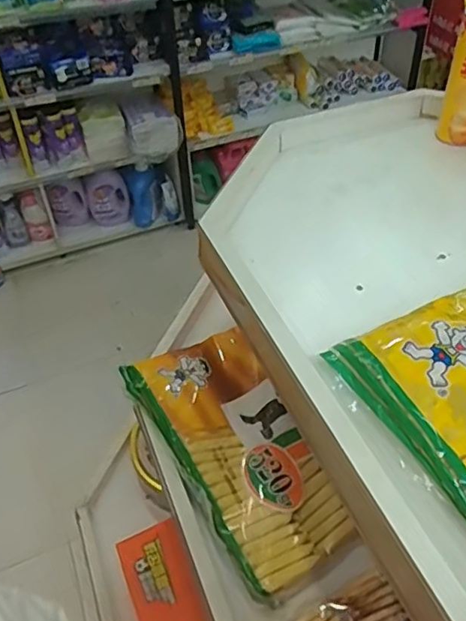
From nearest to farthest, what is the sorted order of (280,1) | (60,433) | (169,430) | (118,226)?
(169,430) → (280,1) → (60,433) → (118,226)

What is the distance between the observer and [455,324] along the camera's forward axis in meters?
0.544

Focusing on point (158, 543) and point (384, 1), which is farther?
point (384, 1)

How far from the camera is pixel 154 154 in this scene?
228.7 centimetres

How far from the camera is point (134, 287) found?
230.6 centimetres

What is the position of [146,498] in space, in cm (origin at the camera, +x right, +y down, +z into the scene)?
(-17.4, 38.0, 119.7)

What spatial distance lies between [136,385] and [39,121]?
1603mm

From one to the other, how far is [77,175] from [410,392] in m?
2.076

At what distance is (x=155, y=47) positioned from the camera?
6.611ft

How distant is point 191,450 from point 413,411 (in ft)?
1.174

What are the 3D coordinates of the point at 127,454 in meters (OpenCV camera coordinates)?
(-0.223, 0.306, 1.249)

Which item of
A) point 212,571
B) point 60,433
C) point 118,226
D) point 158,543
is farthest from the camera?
point 118,226

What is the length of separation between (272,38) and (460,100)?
5.041ft

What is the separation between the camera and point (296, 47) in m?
2.208

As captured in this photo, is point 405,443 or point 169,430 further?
point 169,430

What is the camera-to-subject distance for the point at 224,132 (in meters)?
2.337

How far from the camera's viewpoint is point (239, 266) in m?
0.640

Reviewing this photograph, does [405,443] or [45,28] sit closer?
[405,443]

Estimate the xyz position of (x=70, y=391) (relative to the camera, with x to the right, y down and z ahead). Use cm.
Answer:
(-62.1, 30.9, 223.9)

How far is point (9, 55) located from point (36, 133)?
0.311 m

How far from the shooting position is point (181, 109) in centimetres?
222.6

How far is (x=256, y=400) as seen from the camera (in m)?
0.838

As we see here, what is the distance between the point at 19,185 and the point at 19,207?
136mm
